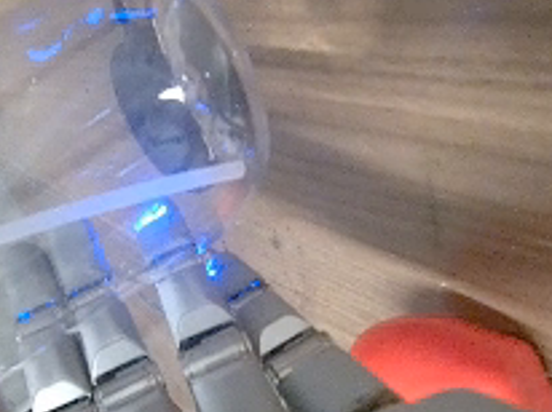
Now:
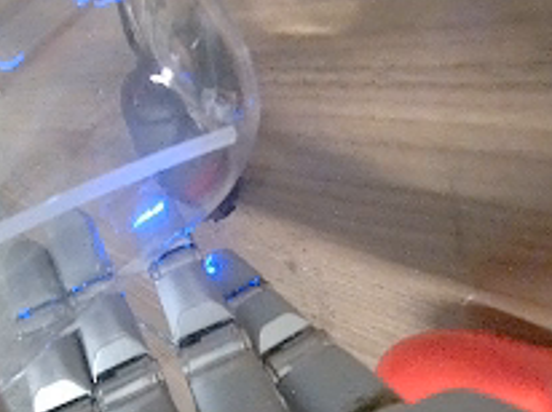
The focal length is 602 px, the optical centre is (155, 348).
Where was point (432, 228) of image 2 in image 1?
[409, 216]
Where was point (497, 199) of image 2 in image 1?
[470, 192]
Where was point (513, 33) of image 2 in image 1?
[488, 32]
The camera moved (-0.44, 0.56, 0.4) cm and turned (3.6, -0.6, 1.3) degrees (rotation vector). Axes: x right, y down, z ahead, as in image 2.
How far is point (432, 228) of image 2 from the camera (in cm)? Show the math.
In image 1: (409, 216)
Lens distortion: small, but non-square pixels can throw off triangulation
Depth by eye ≈ 18.0 cm
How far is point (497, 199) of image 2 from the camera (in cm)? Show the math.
In image 1: (470, 192)
Lens distortion: small, but non-square pixels can throw off triangulation
Depth by eye ≈ 15.5 cm
